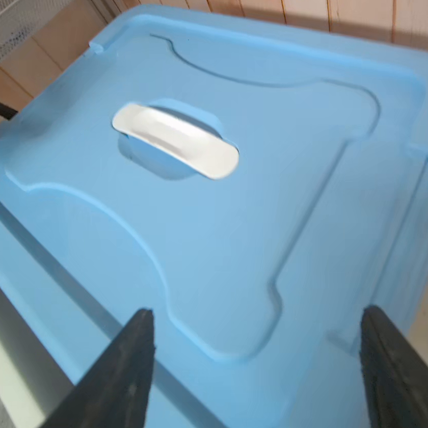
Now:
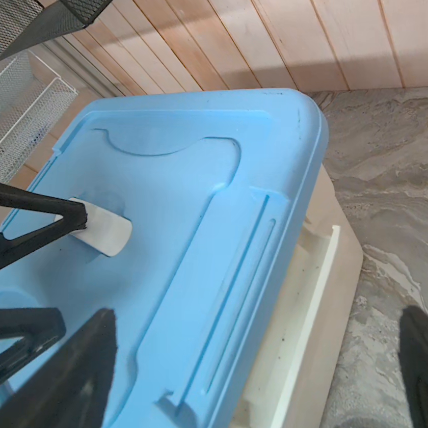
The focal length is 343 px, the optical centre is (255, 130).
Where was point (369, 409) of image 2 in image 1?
hidden
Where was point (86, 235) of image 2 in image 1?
moved
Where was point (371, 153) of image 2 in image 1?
hidden
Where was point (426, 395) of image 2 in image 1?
on the gripper
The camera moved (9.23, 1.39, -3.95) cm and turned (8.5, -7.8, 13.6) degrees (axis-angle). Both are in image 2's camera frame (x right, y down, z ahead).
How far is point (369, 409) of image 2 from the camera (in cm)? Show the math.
Same point in image 1: hidden, so can't triangulate
Depth by eye: about 25.1 cm
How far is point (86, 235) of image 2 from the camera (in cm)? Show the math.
Same point in image 1: it moved, so can't triangulate
Depth by eye: about 24.6 cm
